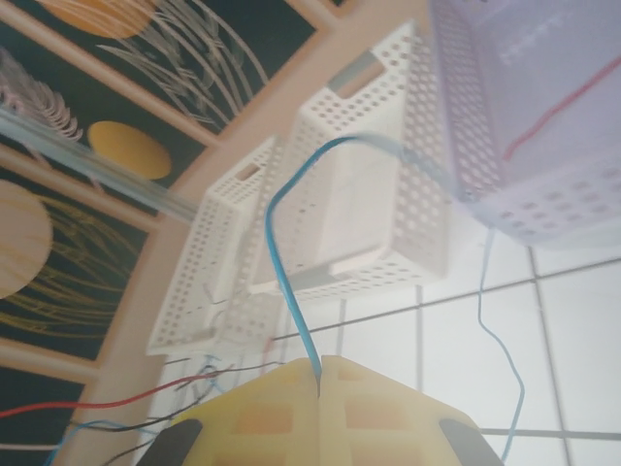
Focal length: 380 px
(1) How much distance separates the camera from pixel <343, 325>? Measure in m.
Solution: Depth: 0.408 m.
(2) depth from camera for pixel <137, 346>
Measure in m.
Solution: 0.814 m.
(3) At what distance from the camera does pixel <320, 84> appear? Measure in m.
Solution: 0.635 m, roughly.
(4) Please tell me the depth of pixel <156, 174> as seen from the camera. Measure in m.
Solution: Roughly 0.899 m from the viewpoint.
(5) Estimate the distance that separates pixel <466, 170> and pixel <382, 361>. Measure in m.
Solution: roughly 0.182 m
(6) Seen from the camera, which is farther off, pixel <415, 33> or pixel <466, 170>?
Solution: Pixel <415, 33> sits farther back.
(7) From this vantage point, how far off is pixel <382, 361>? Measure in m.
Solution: Approximately 0.347 m.
